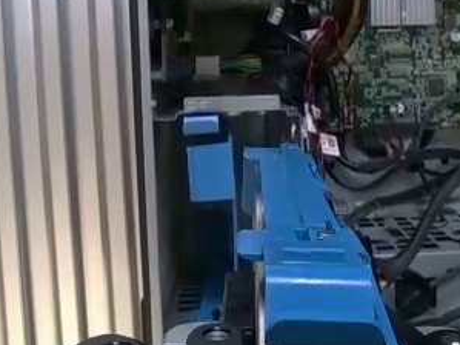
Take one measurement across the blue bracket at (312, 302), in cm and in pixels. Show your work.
Actual span ≈ 2.1 cm
Edge pixels: (265, 311), (379, 291)
Span in pixels = √((379 - 265)² + (311 - 291)²) = 116 px
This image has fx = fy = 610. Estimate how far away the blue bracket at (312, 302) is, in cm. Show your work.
Depth = focal length × actual span / span in pixels = 610 × 2.1 / 116 = 11.0 cm
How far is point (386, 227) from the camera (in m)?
0.42
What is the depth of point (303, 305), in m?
0.11
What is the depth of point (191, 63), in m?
0.31
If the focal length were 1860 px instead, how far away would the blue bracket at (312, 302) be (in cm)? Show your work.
Depth = focal length × actual span / span in pixels = 1860 × 2.1 / 116 = 33.7 cm
